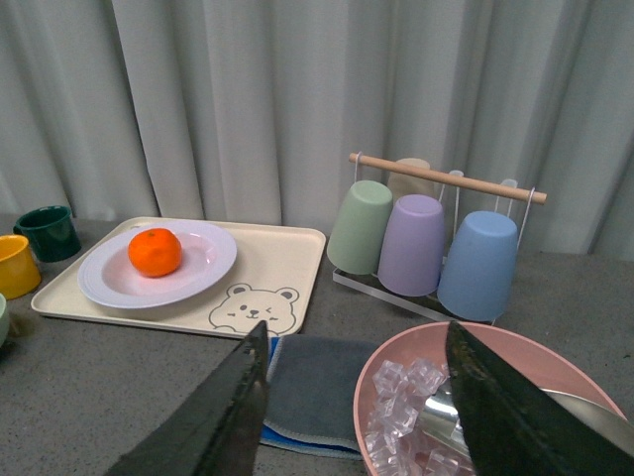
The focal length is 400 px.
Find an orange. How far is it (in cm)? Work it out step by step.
Location: (155, 250)
Edges: (130, 261), (180, 244)
Size in pixels = √((180 - 130)² + (261 - 244)²) = 53 px
Physical size ≈ 7.5 cm
Distance from the camera = focal length × physical size / size in pixels = 400 × 7.5 / 53 = 56.6 cm
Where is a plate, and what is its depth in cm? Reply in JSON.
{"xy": [202, 260], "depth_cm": 64.2}
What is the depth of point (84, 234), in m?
0.726
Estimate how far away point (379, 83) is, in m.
0.579
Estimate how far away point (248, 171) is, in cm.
65.7
